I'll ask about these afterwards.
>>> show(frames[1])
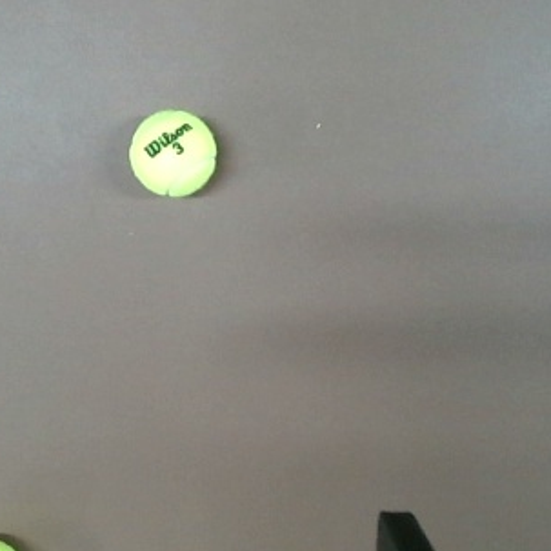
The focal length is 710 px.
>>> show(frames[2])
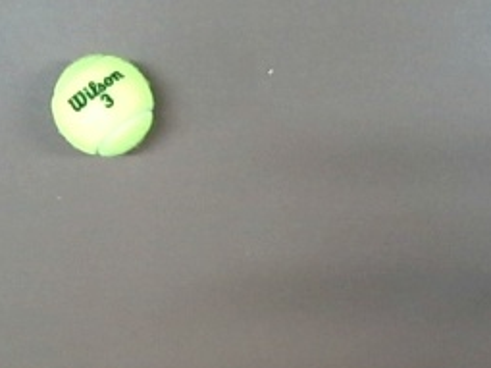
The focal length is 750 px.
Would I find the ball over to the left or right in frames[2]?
left

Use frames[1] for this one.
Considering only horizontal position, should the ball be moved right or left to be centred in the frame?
right

